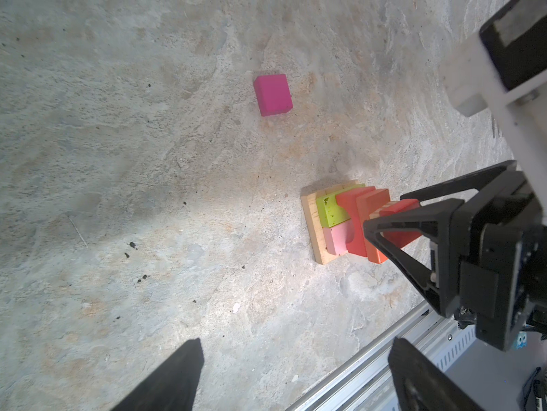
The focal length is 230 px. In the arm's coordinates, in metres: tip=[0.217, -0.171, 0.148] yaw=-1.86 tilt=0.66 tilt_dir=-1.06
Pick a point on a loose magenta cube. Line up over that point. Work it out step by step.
Loose magenta cube: at (273, 95)
Where the gripper would land: (222, 275)
Error right in the picture ≈ 0.044 m
Error up in the picture ≈ 0.160 m
Picture right, in the arm's axes = (cos(yaw), sin(yaw)) = (cos(-1.86), sin(-1.86)) = (-0.285, -0.958)
Picture up, in the arm's axes = (-sin(yaw), cos(yaw)) = (0.958, -0.285)
Move = error right × picture right + error up × picture up = 0.044 × (-0.285, -0.958) + 0.160 × (0.958, -0.285) = (0.141, -0.088) m
New position = tip + move = (0.217, -0.171) + (0.141, -0.088) = (0.358, -0.259) m
Length of the move = √(0.141² + (-0.088)²) = 0.166 m
Lined up to begin with (within 0.02 m)? 0.166 ≥ 0.02, so no
